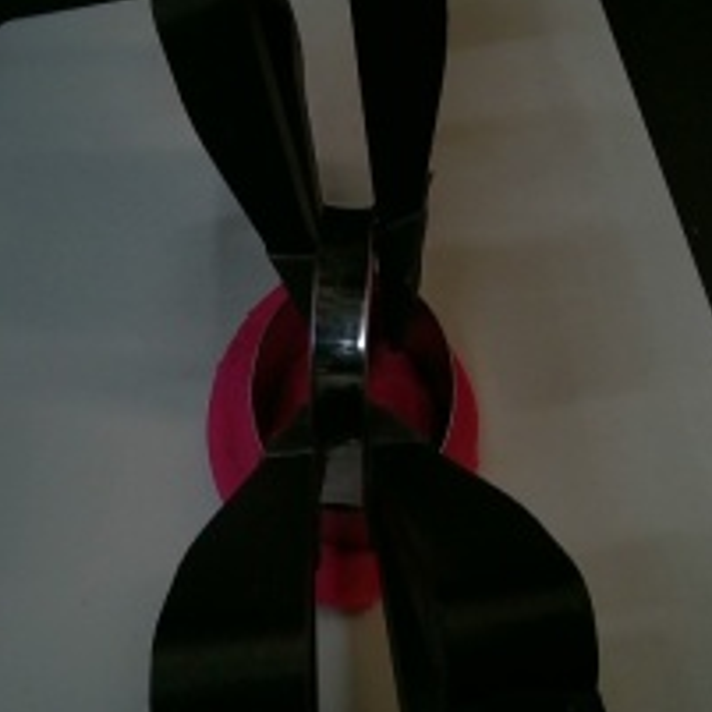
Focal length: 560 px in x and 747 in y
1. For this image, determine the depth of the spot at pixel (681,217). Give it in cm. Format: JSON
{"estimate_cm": 17.6}
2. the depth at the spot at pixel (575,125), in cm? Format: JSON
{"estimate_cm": 18.4}
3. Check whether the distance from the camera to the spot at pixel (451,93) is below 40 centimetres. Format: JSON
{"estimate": true}
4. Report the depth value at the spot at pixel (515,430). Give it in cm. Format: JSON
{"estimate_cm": 15.7}
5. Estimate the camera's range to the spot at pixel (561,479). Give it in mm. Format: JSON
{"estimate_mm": 153}
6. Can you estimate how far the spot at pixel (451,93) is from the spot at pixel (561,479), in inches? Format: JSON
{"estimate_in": 4.0}
